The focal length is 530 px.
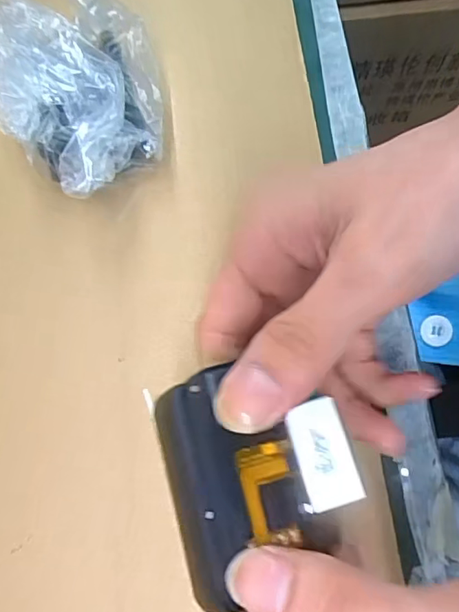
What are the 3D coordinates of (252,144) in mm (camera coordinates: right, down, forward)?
(12, -83, 263)

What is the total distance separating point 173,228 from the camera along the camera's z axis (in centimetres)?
24.4

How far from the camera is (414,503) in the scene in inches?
8.62

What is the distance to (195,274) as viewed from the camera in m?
0.241

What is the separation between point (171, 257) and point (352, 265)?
0.116 metres

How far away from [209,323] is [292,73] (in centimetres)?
16.0

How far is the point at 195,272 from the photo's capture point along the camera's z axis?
0.241 metres

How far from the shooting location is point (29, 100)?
22.4cm

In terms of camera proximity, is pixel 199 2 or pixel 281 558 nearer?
pixel 281 558

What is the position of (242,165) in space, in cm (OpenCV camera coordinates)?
(0.7, -7.1, 26.0)

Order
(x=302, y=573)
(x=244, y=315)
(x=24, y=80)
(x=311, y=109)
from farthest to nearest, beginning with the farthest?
(x=311, y=109), (x=24, y=80), (x=244, y=315), (x=302, y=573)

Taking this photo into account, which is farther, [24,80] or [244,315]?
[24,80]

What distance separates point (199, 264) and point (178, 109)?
8.6cm

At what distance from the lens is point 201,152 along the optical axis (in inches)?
10.24

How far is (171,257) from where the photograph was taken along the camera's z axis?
9.57 inches

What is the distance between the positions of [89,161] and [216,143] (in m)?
0.077

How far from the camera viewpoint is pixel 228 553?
15.8 cm

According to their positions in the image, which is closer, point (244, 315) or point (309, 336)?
point (309, 336)

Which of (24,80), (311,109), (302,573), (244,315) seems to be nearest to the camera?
(302,573)

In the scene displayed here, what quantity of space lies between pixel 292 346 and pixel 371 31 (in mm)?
497

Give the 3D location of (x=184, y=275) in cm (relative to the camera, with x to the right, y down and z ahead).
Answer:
(-2.0, -1.4, 24.2)

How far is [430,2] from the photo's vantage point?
19.58 inches

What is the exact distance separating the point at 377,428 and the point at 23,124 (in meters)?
0.188
